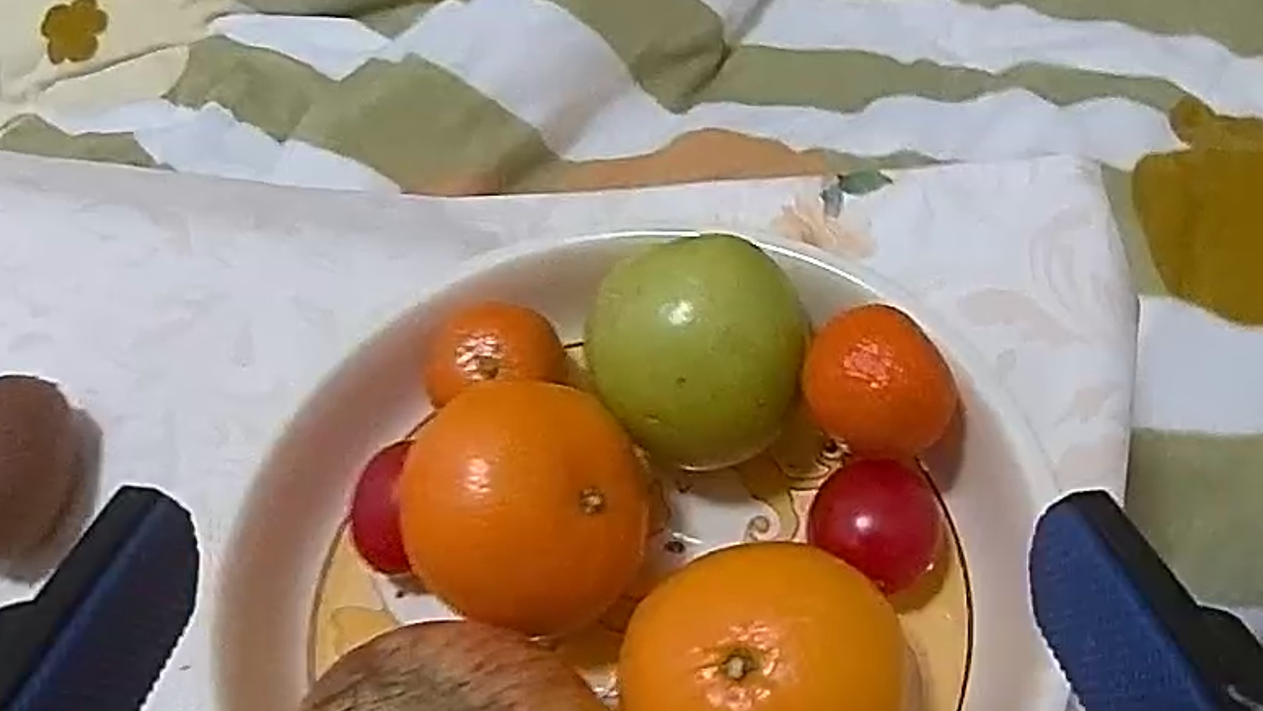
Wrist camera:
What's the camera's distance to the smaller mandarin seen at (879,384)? approximately 21.0 centimeters
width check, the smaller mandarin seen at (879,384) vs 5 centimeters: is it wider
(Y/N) N
